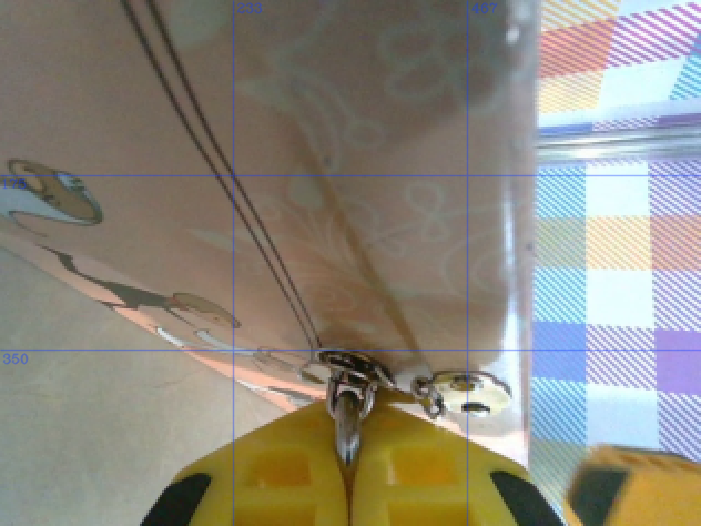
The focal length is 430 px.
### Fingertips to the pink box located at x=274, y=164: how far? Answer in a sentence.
That's about 6.8 centimetres.

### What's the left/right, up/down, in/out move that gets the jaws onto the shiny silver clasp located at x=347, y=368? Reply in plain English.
0.0 centimetres to the left, 1.7 centimetres up and 0.2 centimetres back in the hand's frame.

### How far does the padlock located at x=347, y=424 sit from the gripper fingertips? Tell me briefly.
About 2.2 centimetres.

